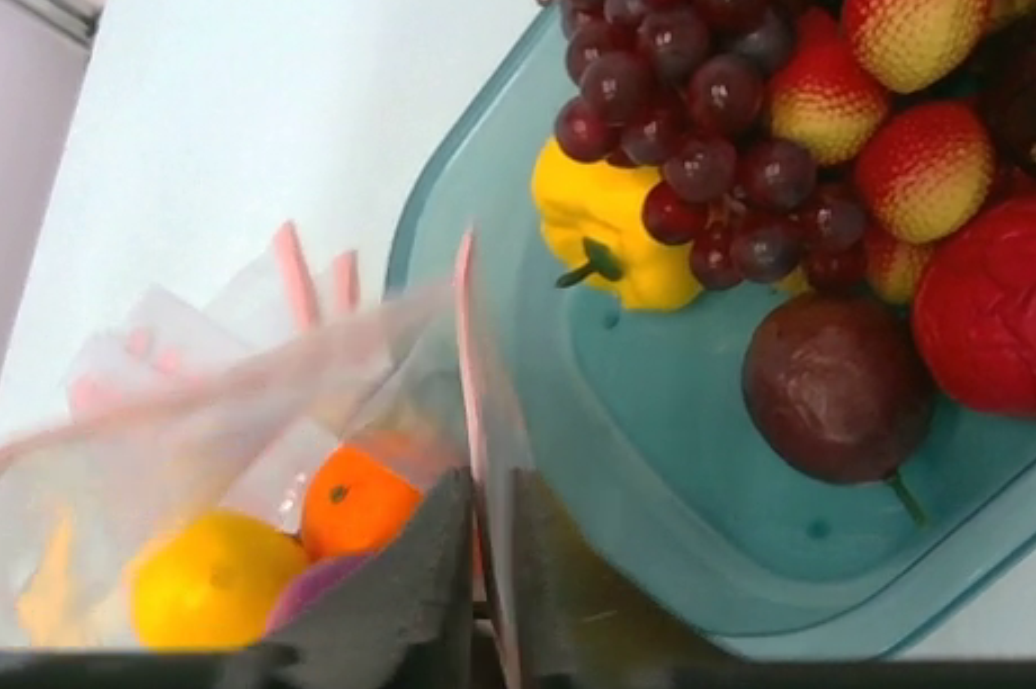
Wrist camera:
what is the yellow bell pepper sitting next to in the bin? the yellow pepper is right next to the bunch of dark grapes.
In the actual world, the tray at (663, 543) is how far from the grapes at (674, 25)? 0.179 metres
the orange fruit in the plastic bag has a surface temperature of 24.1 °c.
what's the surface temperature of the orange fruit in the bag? the orange fruit's surface temperature is 24.1 °c.
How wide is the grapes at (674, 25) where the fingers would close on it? 0.020 metres
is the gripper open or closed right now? the gripper looks closed, with its fingers together at the bottom of the view.
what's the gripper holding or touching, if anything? it's gripping the edge of a clear plastic bag with a pinkish rim.
